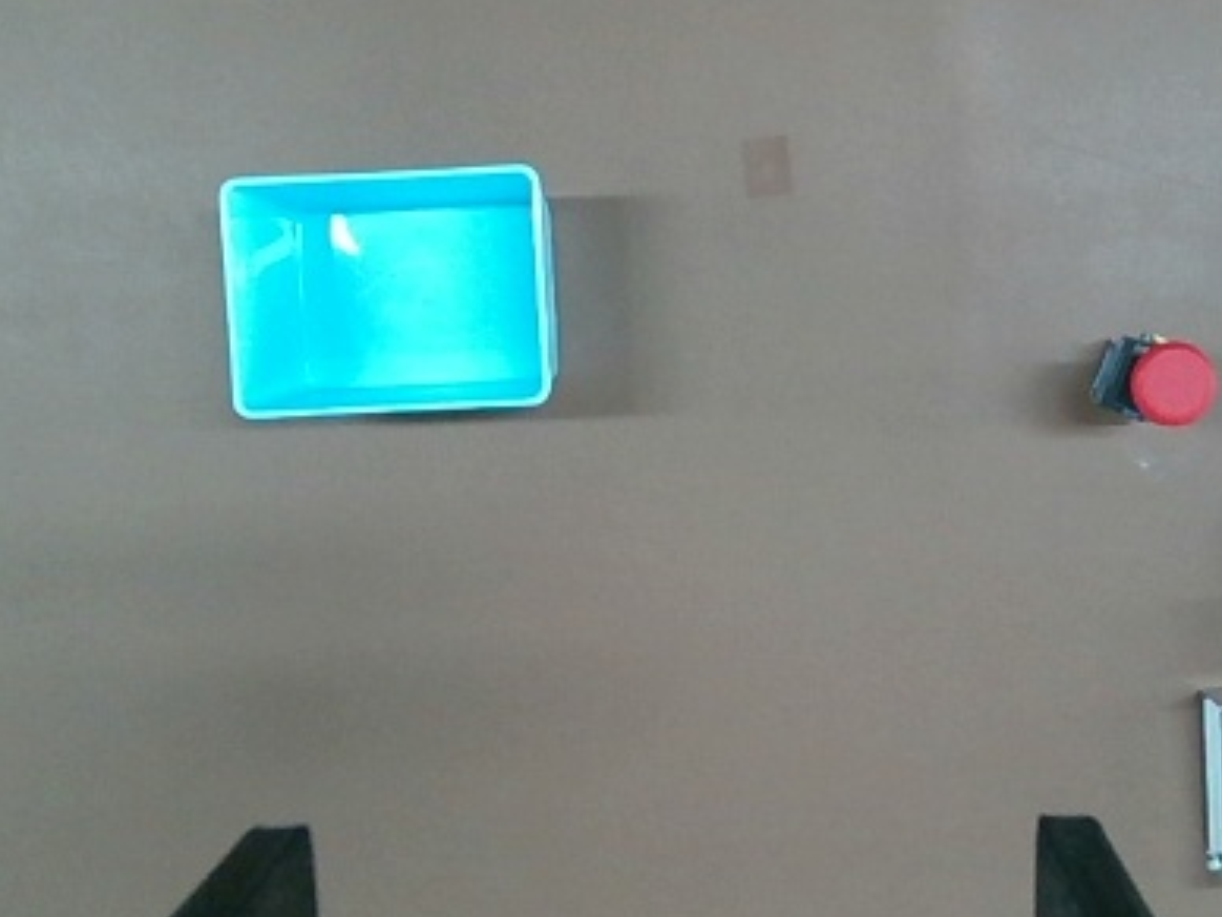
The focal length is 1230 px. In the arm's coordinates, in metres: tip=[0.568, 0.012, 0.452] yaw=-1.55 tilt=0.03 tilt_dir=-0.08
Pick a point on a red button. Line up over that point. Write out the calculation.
Red button: pixel (1173, 382)
Where the gripper would land: (738, 456)
Gap right in the image ≈ 0.198 m
Gap up in the image ≈ 0.038 m
Image right, in the arm's axes = (cos(yaw), sin(yaw)) = (cos(-1.55), sin(-1.55)) = (0.021, -1.000)
Image up, in the arm's axes = (-sin(yaw), cos(yaw)) = (1.000, 0.021)
Move = gap right × image right + gap up × image up = 0.198 × (0.021, -1.000) + 0.038 × (1.000, 0.021) = (0.042, -0.197) m
New position = tip + move = (0.568, 0.012) + (0.042, -0.197) = (0.610, -0.185) m
Length of the move = √(0.042² + (-0.197)²) = 0.201 m
Lined up before the move (within 0.02 m)? 0.201 ≥ 0.02, so no
